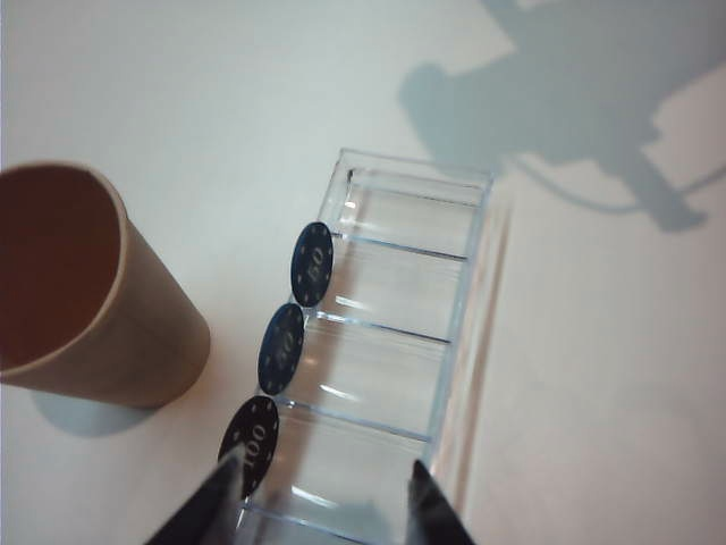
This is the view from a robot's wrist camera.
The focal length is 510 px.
- If the photo were mistakenly rotated 180 degrees and then flipped top-to-bottom, which side of centre would the tan paper cup be on, left or right?
- right
- After a horizontal flip of the image, would the tan paper cup sit on the right side of the blue chip at pixel (x=311, y=269)?
- yes
- If the tan paper cup is ranked as more distant from the camera than the blue chip at pixel (x=311, y=269), is that ranking correct or wrong?
- wrong
